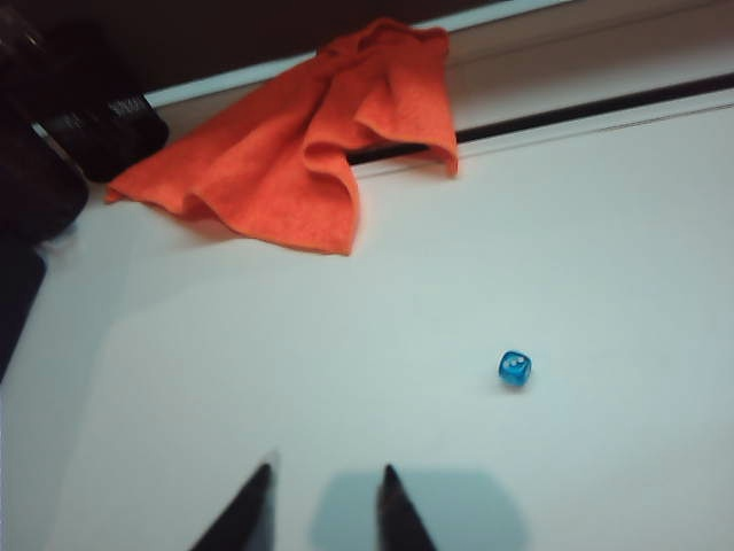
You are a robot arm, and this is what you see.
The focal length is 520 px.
Prompt: Verify: width of the blue die at (515, 367) > 1 in? Answer in JSON.
Response: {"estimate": false}

Prompt: What's the camera's distance to the crumpled orange cloth at (311, 150) (inches)? Answer in JSON.
Response: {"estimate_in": 13.9}

